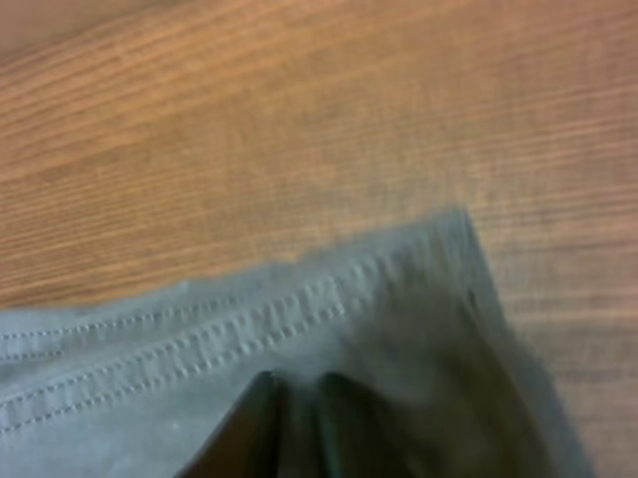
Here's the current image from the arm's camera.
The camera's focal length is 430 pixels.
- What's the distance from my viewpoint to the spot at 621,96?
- 5.2 inches
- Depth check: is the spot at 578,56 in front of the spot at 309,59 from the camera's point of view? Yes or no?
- Yes
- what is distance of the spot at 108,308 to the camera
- 5.6 inches
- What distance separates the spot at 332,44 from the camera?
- 6.4 inches
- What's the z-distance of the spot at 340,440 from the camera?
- 2.5 inches
